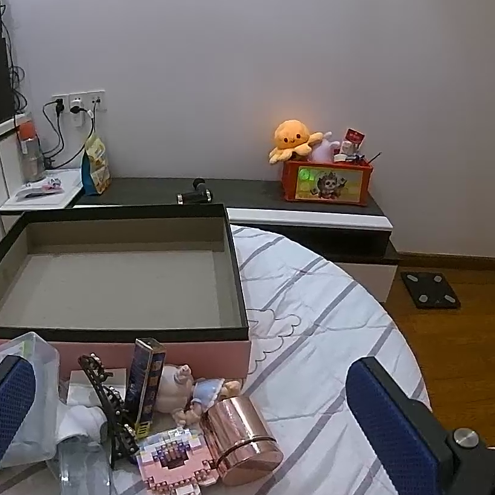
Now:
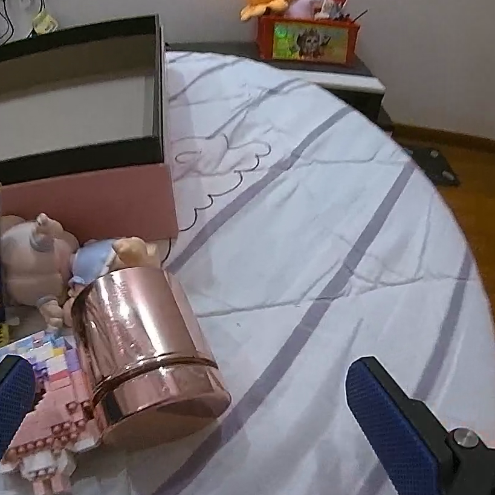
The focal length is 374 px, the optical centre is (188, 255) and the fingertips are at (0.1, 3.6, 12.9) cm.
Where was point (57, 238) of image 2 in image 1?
[189, 378]
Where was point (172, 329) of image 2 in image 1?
[256, 425]
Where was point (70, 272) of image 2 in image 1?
[191, 395]
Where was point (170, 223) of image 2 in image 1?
[244, 370]
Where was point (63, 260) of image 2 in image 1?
[189, 389]
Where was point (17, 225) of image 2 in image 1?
[162, 367]
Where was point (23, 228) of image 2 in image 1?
[170, 371]
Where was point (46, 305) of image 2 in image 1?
[178, 413]
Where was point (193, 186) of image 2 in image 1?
[254, 345]
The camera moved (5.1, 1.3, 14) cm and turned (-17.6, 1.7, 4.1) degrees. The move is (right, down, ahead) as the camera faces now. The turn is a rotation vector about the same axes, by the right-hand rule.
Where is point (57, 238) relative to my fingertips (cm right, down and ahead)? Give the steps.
In image 1: (189, 378)
Lens distortion: small
Without the rotation = (189, 378) rotated by (17.6, -1.7, -4.1) degrees = (182, 259)
Shift in x = 182 - 57 = 125 px
Pixels from centre = 182 - 188 = -6 px
Depth = (focal length * move right - pixels from centre * move ahead) / shift = (374 * 5.1 - (-6) * 14) / 125 = (1907.4 - (-84)) / 125 = 1991.4 / 125 = 15.9 cm
Right of the camera: about -5.8 cm
Down from the camera: about -0.7 cm
Offset = (right, down, depth) - fingertips = (-5.8, -0.7, 15.9) - (0.1, 3.6, 12.9) = (-5.9, -4.3, 3.0) cm
Is that point where the fingertips would close? no
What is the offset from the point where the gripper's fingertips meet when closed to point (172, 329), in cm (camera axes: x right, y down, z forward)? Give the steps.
In image 1: (256, 425)
Lens distortion: too large to triangulate
Depth: about 11.7 cm
Right of the camera = (x - centre x) * depth / focal length = (172 - 188) * 11.7 / 374 = -0.5 cm
Down from the camera = (y - centre y) * depth / focal length = (329 - 255) * 11.7 / 374 = 2.3 cm
Offset = (right, down, depth) - fingertips = (-0.5, 2.3, 11.7) - (0.1, 3.6, 12.9) = (-0.6, -1.3, -1.2) cm
Is that point where the fingertips would close? maybe
